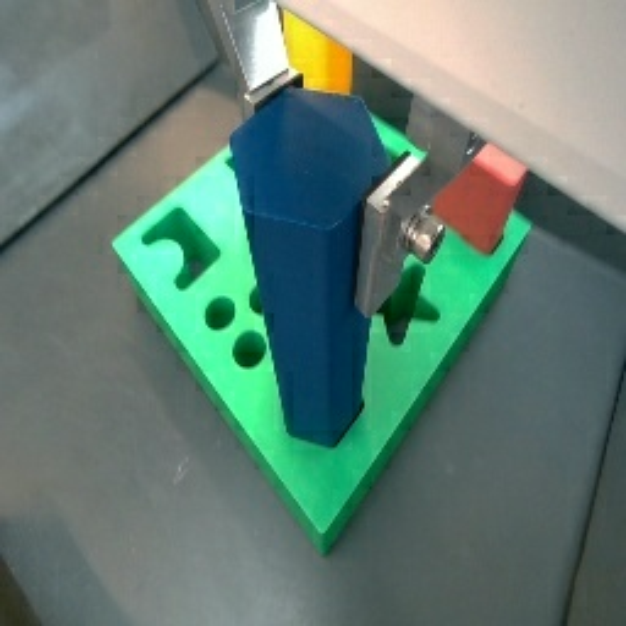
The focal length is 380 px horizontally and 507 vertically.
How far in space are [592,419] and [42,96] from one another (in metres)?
0.535

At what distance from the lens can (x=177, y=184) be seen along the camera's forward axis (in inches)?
15.49

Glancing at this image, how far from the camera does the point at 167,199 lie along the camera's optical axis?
1.031 ft

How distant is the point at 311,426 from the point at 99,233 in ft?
0.944

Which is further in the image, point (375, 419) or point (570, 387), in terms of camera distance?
point (570, 387)

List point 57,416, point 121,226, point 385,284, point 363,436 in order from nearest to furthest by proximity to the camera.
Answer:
point 385,284
point 363,436
point 57,416
point 121,226

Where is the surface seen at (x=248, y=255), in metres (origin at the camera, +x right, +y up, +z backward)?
(-0.043, 0.032, -0.282)

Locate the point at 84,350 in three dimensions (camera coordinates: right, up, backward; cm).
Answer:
(-18.3, -2.4, -31.3)

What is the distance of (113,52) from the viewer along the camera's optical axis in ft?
1.389

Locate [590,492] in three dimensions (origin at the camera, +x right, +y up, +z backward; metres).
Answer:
(0.186, -0.088, -0.247)

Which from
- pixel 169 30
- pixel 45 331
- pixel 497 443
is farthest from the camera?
pixel 169 30

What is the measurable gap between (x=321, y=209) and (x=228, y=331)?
15.6cm

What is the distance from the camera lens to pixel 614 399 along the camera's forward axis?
27.3cm

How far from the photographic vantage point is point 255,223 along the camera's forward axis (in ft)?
0.384

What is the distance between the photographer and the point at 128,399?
0.292m

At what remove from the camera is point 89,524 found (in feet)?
0.834

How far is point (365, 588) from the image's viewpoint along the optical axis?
230 millimetres

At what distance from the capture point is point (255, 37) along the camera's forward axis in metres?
0.130

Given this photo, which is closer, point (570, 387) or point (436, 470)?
point (436, 470)

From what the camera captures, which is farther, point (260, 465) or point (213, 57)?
point (213, 57)

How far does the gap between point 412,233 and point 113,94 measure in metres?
0.426

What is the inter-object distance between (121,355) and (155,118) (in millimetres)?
240

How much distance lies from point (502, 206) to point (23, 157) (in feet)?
1.420
